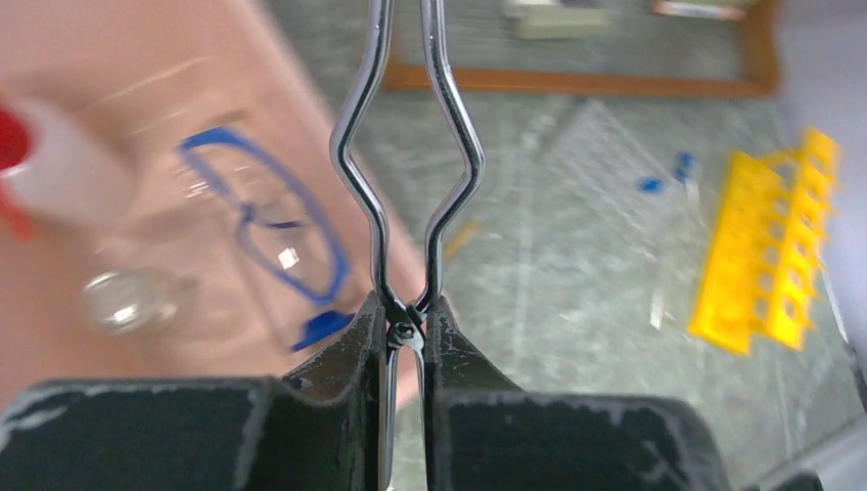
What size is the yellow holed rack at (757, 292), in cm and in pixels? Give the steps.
Physical size ≈ 23.1 cm
Edge pixels: (743, 354), (795, 151)
Size in the image = √((795 − 743)² + (354 − 151)²) = 210 px
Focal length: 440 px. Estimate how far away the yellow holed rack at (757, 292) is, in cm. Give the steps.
Distance from the camera = focal length × physical size ÷ size in the image = 440 × 23.1 ÷ 210 = 48.4 cm
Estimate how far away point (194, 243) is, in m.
0.347
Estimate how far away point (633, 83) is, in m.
0.484
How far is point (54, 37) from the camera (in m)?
0.250
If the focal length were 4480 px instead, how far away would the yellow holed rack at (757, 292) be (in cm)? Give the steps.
Distance from the camera = focal length × physical size ÷ size in the image = 4480 × 23.1 ÷ 210 = 492.8 cm
